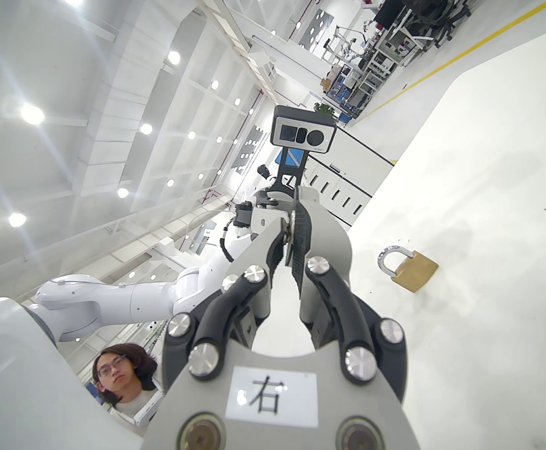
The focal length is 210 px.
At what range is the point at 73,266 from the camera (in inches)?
149.12

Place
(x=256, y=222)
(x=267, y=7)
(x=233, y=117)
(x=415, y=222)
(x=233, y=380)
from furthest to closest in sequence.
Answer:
(x=233, y=117)
(x=267, y=7)
(x=415, y=222)
(x=256, y=222)
(x=233, y=380)

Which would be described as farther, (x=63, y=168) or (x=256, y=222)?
(x=63, y=168)

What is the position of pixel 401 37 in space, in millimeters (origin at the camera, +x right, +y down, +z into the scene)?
(2133, -3089, 3169)

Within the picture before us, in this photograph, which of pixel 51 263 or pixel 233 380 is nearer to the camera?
pixel 233 380

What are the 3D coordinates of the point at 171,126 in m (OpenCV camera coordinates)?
(-1.928, -1.905, 3.914)

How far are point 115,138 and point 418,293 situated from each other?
4.086 meters

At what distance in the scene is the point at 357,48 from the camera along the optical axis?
449.7cm

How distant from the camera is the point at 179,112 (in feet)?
12.698

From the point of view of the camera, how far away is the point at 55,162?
8.659 feet

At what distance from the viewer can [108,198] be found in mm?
3689

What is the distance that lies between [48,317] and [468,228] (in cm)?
71.6

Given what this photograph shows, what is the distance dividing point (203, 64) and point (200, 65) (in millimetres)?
74

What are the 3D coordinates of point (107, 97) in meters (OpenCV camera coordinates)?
(-2.225, -1.707, 2.619)

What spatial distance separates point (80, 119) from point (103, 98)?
0.415 metres

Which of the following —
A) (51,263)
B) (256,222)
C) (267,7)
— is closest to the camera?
(256,222)

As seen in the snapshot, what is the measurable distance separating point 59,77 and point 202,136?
2.946 metres

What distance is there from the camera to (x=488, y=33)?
1583 mm

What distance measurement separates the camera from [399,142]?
7.394 feet

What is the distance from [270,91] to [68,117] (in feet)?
13.994

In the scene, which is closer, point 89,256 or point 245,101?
point 89,256

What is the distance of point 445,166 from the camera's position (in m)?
0.309

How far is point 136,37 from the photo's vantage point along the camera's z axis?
2.428 m
